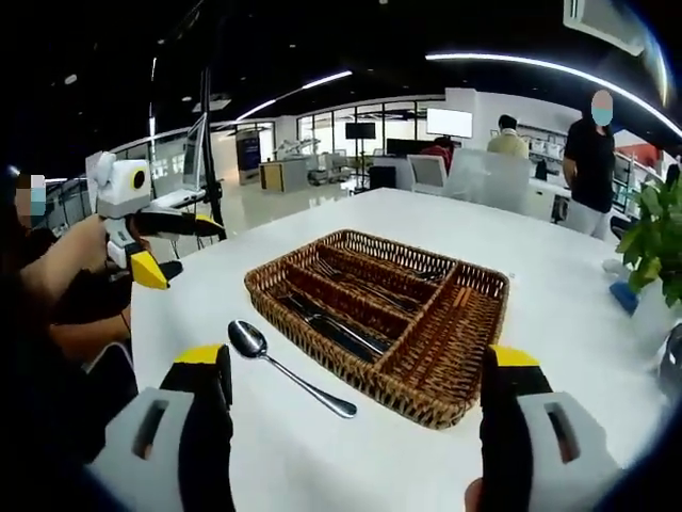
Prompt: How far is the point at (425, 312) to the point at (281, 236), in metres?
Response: About 0.464 metres apart.

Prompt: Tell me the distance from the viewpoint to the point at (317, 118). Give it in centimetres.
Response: Around 542.6 centimetres.

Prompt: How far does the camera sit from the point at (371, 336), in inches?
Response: Roughly 10.9 inches.

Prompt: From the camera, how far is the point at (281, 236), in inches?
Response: 23.8 inches, roughly.

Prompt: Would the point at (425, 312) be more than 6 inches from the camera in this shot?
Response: Yep.

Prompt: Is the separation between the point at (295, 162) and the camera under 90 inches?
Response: Nope.

